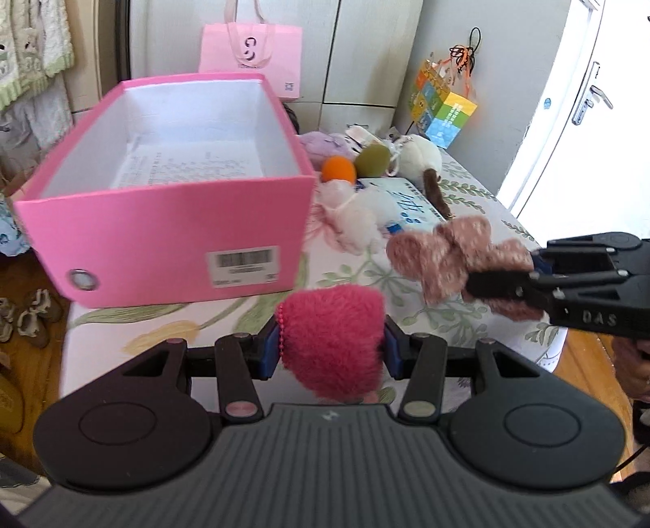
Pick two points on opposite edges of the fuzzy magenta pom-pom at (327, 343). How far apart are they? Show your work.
Actual span ≈ 4.3 cm
Edge pixels: (283, 343), (380, 343)
Apparent span = 380 - 283 = 97 px
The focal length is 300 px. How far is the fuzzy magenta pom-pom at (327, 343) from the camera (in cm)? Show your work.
Distance = focal length * actual span / apparent span = 300 * 4.3 / 97 = 13.3 cm
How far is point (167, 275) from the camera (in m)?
0.19
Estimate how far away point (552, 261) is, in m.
0.19
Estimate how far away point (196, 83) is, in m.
0.34
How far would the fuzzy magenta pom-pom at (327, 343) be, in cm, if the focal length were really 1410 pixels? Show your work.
Distance = focal length * actual span / apparent span = 1410 * 4.3 / 97 = 62.5 cm
